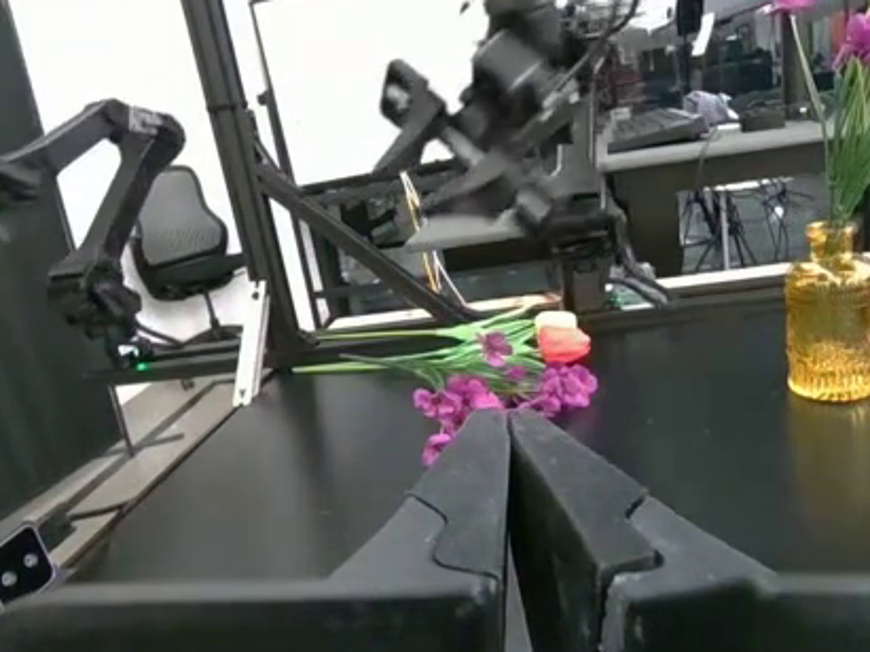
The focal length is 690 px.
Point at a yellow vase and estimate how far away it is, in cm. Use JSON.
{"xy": [830, 280], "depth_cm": 50.0}
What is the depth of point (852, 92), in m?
0.45
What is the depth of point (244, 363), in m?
0.76
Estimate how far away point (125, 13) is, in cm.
305.4
